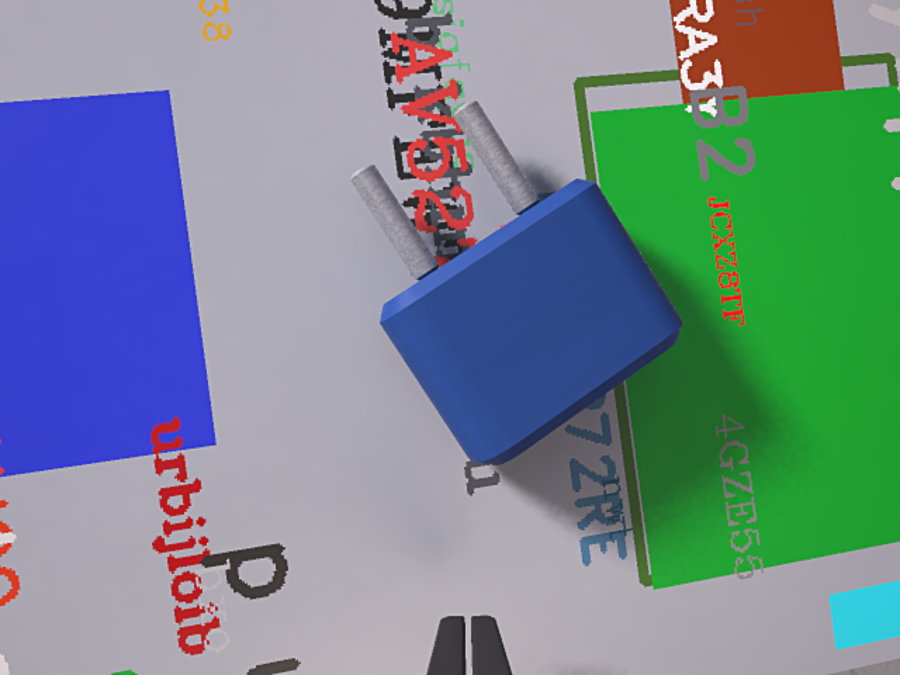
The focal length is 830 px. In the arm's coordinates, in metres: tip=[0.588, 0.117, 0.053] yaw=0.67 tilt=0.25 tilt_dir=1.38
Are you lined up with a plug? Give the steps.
Plug: pixel (522, 307)
Where the gripper would land: (451, 600)
Gap right in the picture: about 0.009 m
Gap up in the picture: about 0.047 m
Picture right, in the arm's axes = (cos(yaw), sin(yaw)) = (cos(0.67), sin(0.67)) = (0.784, 0.621)
Picture up, in the arm's axes = (-sin(yaw), cos(yaw)) = (-0.621, 0.784)
Move = gap right * picture right + gap up * picture up = 0.009 * (0.784, 0.621) + 0.047 * (-0.621, 0.784) = (-0.022, 0.042) m
Target = tip + move = (0.588, 0.117) + (-0.022, 0.042) = (0.566, 0.159) m
Length of the move = sqrt((-0.022)^2 + 0.042^2) = 0.047 m
Lined up (within 0.02 m)? 0.047 >= 0.02, so no
